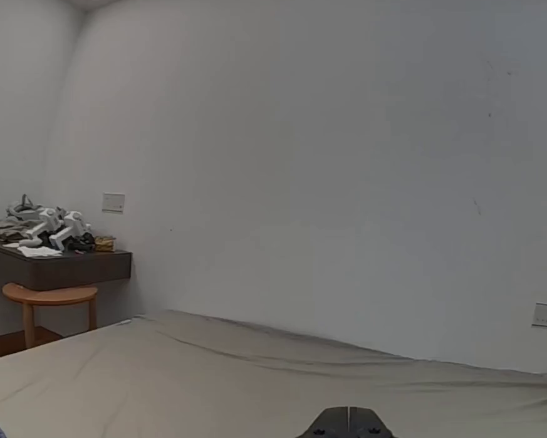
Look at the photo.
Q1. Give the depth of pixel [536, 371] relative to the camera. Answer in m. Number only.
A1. 1.07

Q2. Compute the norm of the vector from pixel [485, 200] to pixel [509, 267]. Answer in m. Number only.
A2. 0.29

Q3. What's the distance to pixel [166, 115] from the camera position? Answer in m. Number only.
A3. 1.80

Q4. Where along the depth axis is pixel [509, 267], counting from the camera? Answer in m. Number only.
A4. 1.16

